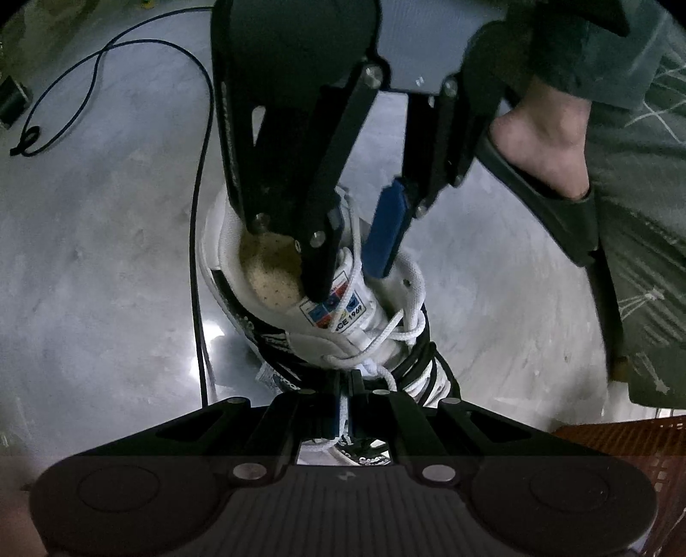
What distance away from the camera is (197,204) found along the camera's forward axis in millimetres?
245

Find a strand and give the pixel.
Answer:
[342,411]

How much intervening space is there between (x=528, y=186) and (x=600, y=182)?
0.395 ft

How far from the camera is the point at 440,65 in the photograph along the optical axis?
0.252ft

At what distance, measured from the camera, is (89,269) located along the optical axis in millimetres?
208

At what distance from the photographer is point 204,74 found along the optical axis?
0.258m

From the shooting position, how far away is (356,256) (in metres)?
0.187

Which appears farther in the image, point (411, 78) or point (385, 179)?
point (385, 179)

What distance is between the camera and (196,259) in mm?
240

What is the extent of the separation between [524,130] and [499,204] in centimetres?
10.4

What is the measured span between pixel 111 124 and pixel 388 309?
32.5 centimetres

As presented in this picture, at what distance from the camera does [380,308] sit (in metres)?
0.204

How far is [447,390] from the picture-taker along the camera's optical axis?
216 mm

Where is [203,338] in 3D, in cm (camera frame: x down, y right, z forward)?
(2.6, -11.0, 23.4)

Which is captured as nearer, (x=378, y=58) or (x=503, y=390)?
(x=378, y=58)

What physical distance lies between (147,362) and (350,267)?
17.6 cm

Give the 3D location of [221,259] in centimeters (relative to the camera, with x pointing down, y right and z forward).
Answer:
(-2.4, -6.4, 15.9)
